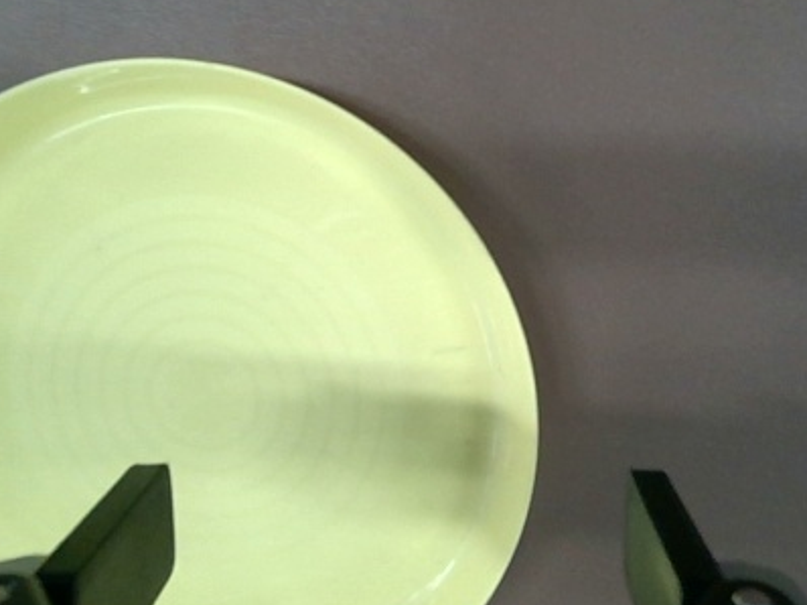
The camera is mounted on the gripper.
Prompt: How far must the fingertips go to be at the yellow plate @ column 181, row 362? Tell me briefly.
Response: Something like 8.2 centimetres.

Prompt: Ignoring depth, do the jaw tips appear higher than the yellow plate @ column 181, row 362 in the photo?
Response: No.

